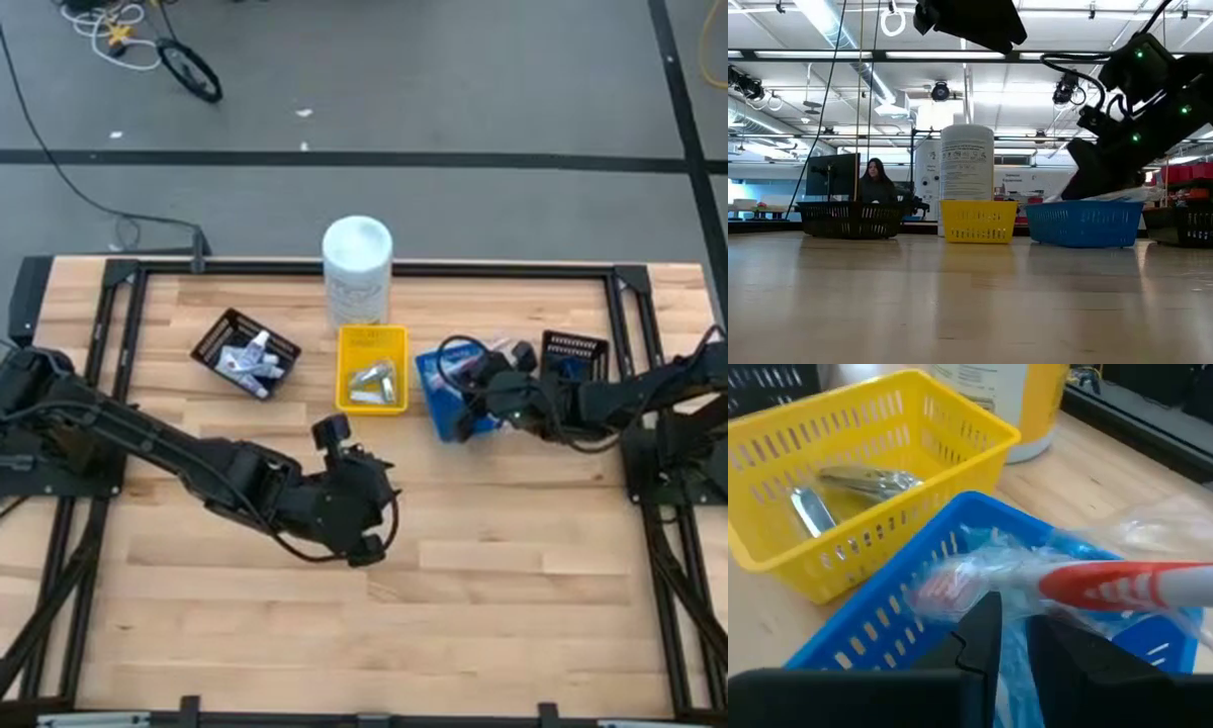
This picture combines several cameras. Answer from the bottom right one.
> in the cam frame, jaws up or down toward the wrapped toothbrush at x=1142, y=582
Up.
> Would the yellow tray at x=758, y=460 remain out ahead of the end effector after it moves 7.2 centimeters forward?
Yes.
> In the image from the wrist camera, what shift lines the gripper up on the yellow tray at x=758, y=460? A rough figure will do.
Left 15 centimeters, up 4 centimeters.
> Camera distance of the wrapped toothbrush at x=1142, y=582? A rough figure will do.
7 centimeters.
